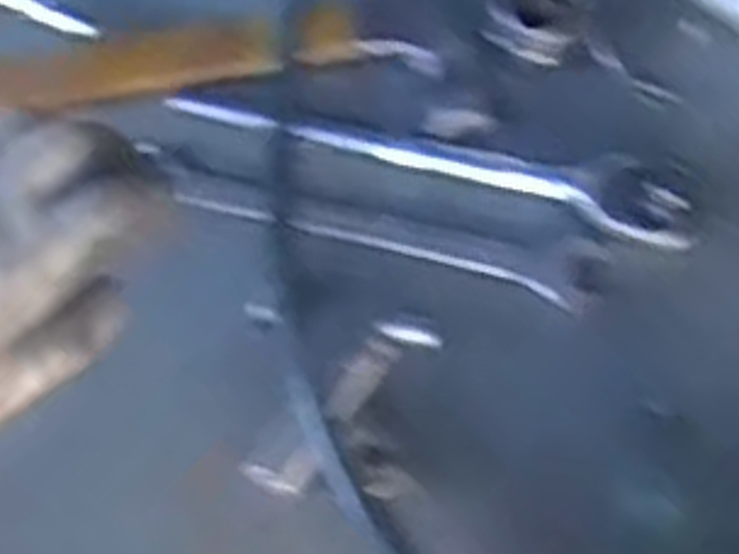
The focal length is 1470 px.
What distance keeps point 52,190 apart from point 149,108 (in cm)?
16.9

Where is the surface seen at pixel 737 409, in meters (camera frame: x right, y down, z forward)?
(0.158, 0.057, 0.624)

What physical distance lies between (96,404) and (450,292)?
0.16m

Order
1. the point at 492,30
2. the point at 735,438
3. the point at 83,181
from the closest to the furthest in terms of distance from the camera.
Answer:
the point at 83,181 → the point at 735,438 → the point at 492,30

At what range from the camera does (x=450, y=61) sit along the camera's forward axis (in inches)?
27.20

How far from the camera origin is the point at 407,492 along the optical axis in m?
0.62

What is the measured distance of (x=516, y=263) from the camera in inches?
26.00

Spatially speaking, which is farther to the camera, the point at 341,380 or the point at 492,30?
the point at 492,30

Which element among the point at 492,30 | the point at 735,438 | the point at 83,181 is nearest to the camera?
the point at 83,181

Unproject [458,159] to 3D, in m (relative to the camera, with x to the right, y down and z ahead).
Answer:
(0.041, -0.054, 0.672)

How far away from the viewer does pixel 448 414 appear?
2.073ft

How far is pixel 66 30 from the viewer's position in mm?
686

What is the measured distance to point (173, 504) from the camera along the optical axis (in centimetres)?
62.2

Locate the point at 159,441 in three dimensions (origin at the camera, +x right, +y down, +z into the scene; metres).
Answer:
(-0.088, 0.069, 0.624)

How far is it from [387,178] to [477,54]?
3.21 inches

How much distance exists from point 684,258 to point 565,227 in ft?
0.18

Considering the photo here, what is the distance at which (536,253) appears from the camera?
2.177 ft

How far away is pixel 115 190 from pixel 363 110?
186 mm

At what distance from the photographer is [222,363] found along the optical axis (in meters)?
0.63

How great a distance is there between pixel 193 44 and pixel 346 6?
0.240 feet

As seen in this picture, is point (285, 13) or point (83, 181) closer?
point (83, 181)

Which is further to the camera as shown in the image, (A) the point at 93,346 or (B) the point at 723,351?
(B) the point at 723,351

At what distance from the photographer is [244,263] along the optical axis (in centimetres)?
64.3
